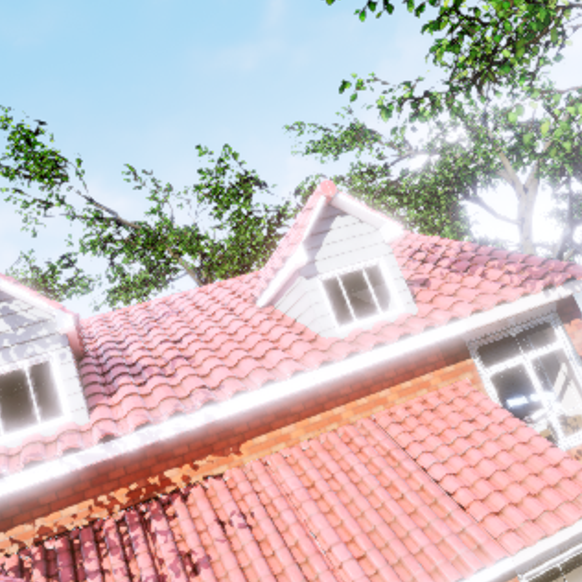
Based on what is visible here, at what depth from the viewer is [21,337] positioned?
8948 mm

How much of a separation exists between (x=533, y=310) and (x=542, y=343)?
1.80 metres

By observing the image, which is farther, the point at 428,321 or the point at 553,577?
the point at 428,321

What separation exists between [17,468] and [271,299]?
596cm

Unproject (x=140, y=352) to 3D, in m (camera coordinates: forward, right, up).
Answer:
(11.00, -2.84, -1.17)

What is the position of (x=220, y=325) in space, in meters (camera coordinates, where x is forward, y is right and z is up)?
(12.07, -1.47, -0.71)

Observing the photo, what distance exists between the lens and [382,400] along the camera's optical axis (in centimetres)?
1027

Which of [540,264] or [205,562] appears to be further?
[540,264]

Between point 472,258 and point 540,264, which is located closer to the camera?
point 540,264

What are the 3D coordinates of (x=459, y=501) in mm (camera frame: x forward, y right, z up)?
(8348, 2322, -2931)

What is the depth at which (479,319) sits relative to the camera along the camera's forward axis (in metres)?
10.6

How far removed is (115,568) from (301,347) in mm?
4356

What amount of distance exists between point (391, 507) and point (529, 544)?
69.0 inches

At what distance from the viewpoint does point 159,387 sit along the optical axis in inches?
372

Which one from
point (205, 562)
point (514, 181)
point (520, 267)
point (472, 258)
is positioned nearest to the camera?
point (205, 562)

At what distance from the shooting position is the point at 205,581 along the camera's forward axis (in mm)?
7462

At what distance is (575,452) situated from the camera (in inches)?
432

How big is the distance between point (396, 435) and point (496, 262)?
512 centimetres

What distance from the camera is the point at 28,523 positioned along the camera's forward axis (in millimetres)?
8255

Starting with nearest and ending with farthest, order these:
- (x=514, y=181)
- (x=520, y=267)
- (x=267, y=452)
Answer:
1. (x=267, y=452)
2. (x=520, y=267)
3. (x=514, y=181)

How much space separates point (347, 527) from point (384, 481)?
1.07 m

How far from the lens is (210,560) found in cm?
783

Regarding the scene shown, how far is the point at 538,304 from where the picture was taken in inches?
433
